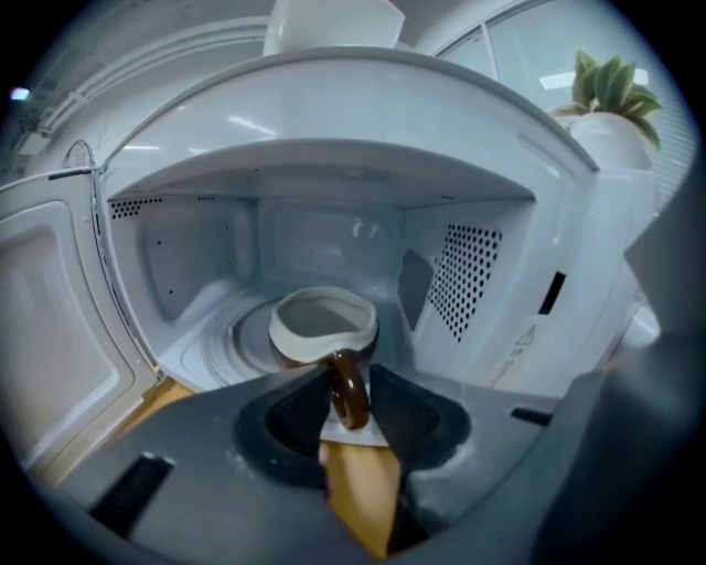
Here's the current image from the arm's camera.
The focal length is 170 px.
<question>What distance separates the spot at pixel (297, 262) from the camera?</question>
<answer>It's about 13.0 in away.</answer>
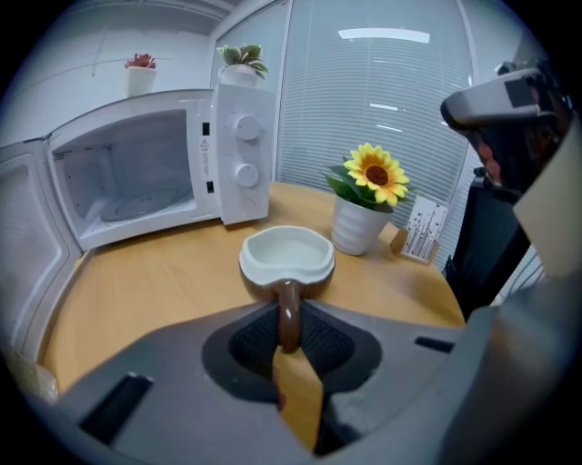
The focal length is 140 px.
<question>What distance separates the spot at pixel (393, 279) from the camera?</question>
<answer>It's about 7.7 in away.</answer>
